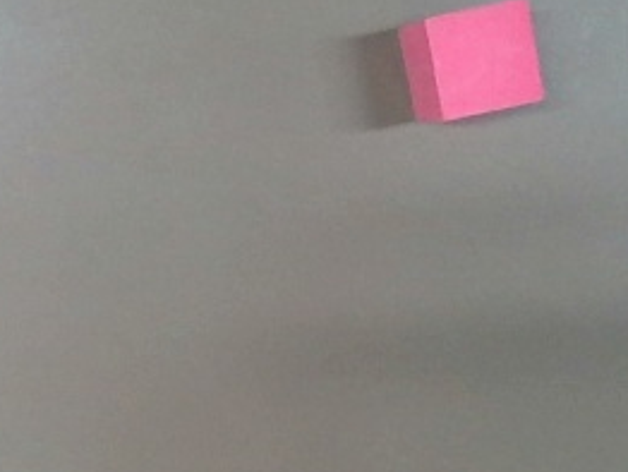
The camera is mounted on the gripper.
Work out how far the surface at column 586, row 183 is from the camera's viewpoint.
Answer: Approximately 627 millimetres.
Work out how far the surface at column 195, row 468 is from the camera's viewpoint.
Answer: Approximately 610 millimetres.
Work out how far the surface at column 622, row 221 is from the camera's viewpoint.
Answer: Approximately 634 millimetres.
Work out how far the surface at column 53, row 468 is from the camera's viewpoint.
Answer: Approximately 595 millimetres.
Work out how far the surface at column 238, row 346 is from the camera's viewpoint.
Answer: Approximately 604 millimetres.
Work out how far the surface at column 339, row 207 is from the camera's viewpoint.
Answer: Approximately 603 millimetres.
